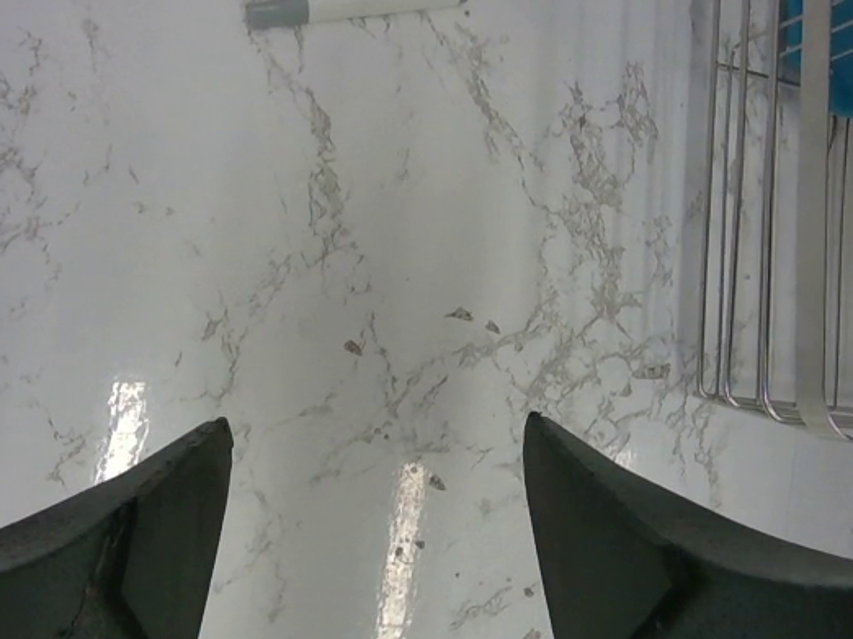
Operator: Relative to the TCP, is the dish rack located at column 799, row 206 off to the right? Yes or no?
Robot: Yes.
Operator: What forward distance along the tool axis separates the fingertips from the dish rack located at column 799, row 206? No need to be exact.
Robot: ~15 cm.
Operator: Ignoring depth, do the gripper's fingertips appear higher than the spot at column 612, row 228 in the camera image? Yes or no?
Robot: No.
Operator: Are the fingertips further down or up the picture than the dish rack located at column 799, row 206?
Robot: Down.
